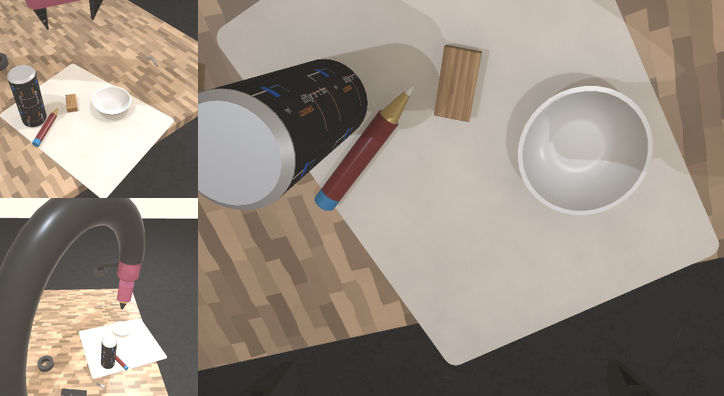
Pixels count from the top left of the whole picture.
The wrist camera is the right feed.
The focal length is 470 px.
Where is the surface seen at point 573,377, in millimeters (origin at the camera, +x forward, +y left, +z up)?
(1216, -296, -470)

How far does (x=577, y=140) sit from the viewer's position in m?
0.316

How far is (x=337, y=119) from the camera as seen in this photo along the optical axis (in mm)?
253

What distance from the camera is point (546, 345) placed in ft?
3.880

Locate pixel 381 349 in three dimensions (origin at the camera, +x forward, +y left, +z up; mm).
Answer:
(1216, 206, -391)

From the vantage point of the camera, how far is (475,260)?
36.0 centimetres

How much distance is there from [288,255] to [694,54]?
0.325 m

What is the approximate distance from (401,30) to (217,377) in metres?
1.308

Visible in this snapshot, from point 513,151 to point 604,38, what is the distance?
93mm

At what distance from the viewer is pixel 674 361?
117.9 centimetres

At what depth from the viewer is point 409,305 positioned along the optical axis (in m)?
0.378

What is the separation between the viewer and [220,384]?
1.293m

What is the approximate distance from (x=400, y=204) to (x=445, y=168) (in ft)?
0.144

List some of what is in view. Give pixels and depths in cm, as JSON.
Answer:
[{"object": "bowl", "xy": [584, 150], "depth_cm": 31.8}, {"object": "can", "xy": [265, 131], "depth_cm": 19.0}, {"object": "block", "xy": [457, 82], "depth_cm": 29.7}, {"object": "marker", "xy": [362, 153], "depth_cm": 31.6}]

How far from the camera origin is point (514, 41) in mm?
298
